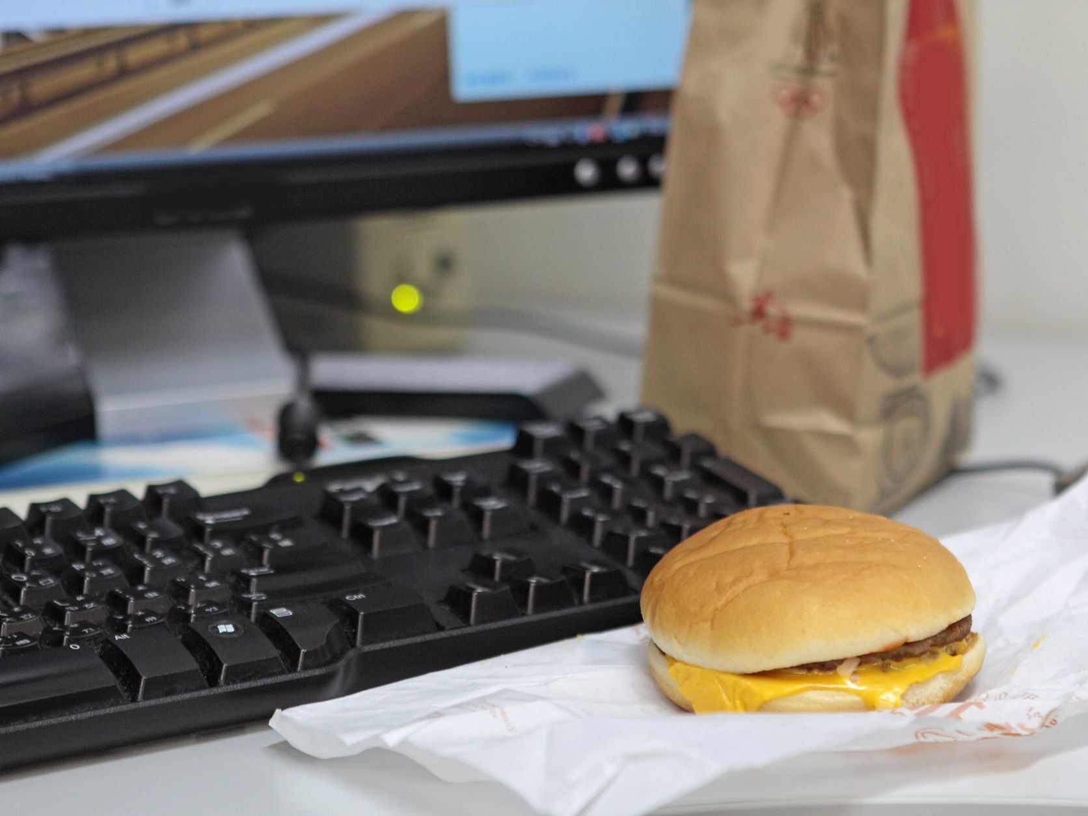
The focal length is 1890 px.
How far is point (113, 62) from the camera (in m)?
0.845
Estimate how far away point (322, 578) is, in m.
0.612
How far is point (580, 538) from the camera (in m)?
0.667
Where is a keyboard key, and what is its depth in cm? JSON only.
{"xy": [304, 577], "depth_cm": 61.0}
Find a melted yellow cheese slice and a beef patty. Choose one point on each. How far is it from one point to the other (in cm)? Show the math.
Melted yellow cheese slice: at (791, 682), depth ≈ 55.0 cm
Beef patty: at (905, 647), depth ≈ 56.2 cm
Difference in the image plane ≈ 3.6 cm
Depth difference = 56.2 - 55.0 = 1.2 cm
Straight-line distance = √(difference in the image plane² + depth difference²) = √(3.6² + 1.2²) = 3.8 cm
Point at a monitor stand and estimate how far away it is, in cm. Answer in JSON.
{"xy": [172, 331], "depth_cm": 91.7}
